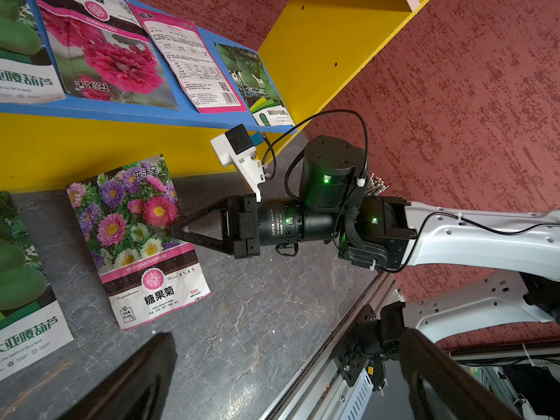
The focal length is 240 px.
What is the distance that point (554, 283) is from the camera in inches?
10.79

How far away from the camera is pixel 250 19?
62.0 centimetres

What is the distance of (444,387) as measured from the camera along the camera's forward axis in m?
0.068

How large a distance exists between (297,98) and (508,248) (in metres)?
0.411

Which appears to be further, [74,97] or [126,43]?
[126,43]

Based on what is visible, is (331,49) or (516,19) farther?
(516,19)

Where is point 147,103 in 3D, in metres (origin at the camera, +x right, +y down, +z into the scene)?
(-0.154, -0.117, 0.281)

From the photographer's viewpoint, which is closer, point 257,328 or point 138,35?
point 138,35

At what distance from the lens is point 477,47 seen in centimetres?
54.8

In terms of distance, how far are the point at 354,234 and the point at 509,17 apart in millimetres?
651

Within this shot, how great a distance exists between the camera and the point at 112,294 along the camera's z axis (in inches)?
10.83

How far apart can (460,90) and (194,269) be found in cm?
72.6

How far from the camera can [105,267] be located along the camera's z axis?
0.274 metres

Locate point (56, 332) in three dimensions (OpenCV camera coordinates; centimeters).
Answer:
(-23.7, 12.2, 25.8)

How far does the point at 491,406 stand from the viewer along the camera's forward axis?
0.193 feet

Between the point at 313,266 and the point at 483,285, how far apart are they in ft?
1.032

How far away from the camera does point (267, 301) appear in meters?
0.443
